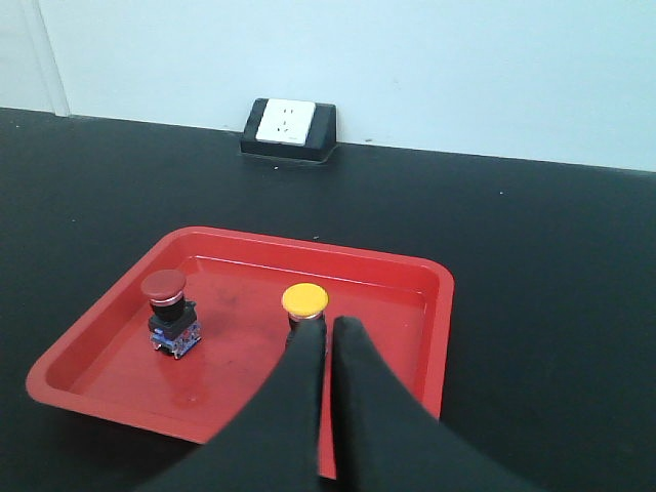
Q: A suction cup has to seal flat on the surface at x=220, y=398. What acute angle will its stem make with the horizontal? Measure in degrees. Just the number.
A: 88
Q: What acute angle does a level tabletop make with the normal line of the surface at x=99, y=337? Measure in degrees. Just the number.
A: 17
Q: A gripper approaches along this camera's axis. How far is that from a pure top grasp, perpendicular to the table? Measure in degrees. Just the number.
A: 56
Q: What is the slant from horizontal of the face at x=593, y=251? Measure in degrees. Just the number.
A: 0
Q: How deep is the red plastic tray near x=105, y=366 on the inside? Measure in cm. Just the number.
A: 2.9
